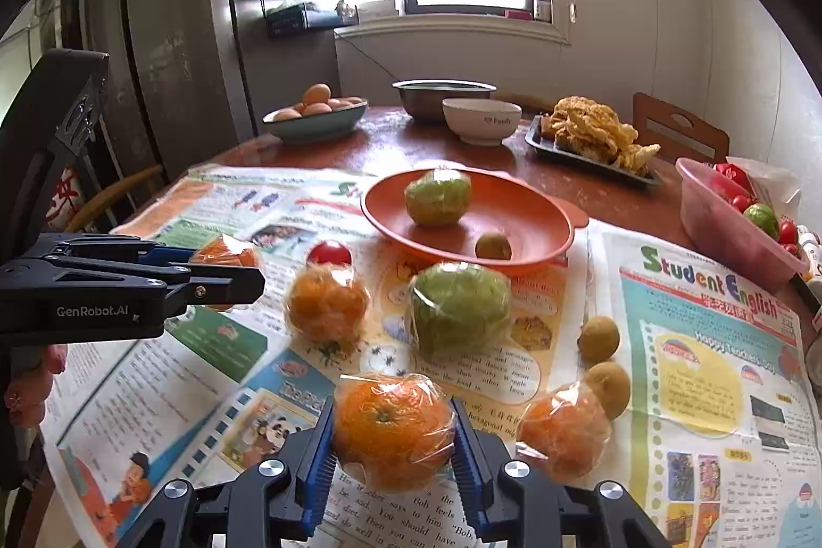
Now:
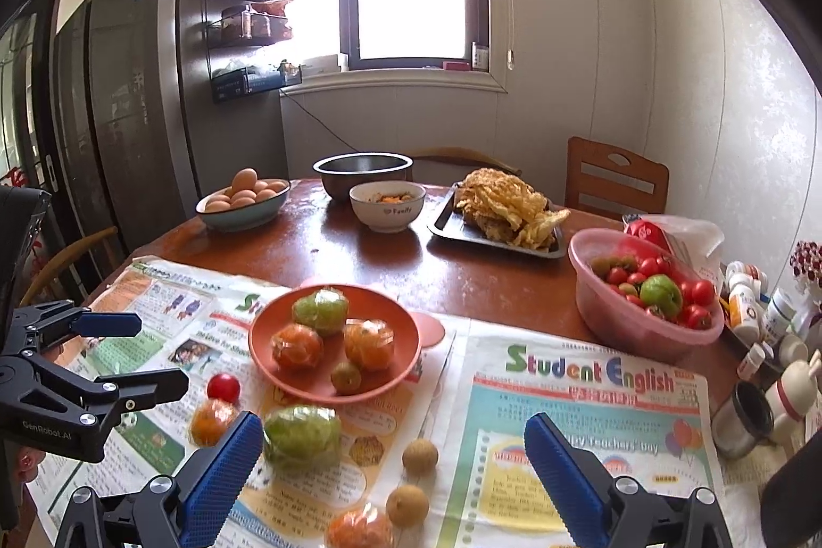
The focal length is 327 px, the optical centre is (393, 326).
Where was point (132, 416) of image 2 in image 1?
[191, 310]
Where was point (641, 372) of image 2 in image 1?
[752, 293]
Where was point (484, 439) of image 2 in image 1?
[647, 329]
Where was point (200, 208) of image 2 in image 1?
[268, 119]
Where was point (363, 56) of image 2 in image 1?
[420, 2]
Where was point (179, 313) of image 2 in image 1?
[252, 205]
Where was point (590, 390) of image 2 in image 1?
[718, 300]
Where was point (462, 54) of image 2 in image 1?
[523, 5]
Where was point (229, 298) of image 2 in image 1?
[318, 186]
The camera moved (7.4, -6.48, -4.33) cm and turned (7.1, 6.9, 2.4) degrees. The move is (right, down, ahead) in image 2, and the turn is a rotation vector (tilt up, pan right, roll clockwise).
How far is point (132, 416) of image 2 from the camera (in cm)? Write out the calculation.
Same point in image 1: (191, 310)
Lens distortion: too large to triangulate
Depth ~ 22.1 cm
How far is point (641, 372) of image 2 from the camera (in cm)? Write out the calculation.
Same point in image 1: (752, 293)
Lens distortion: too large to triangulate
Depth ~ 24.1 cm
